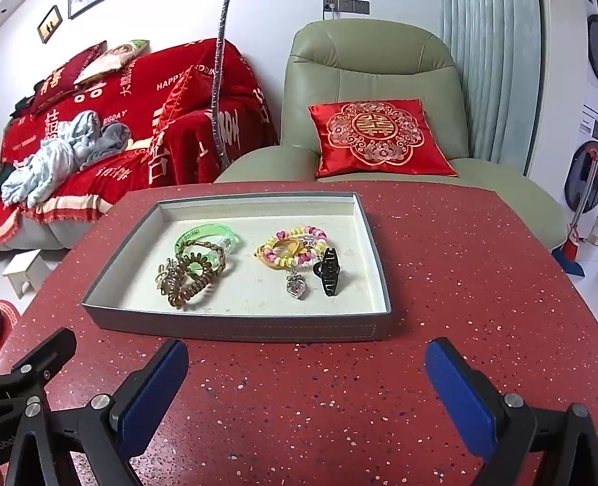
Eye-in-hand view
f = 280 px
Comparing how far the red cushion at pixel column 378, row 137 and the silver heart pendant at pixel column 296, row 289 are from the camera, the nearer is the silver heart pendant.
In camera coordinates, the red speckled table at pixel column 336, row 428 has a depth of 16.3 centimeters.
In this image, the depth of point column 414, row 153 is roughly 75.6 centimeters.
Depth-wise, of the shallow grey tray at pixel column 231, row 328 and the green armchair at pixel column 368, row 66, the nearer is the shallow grey tray.
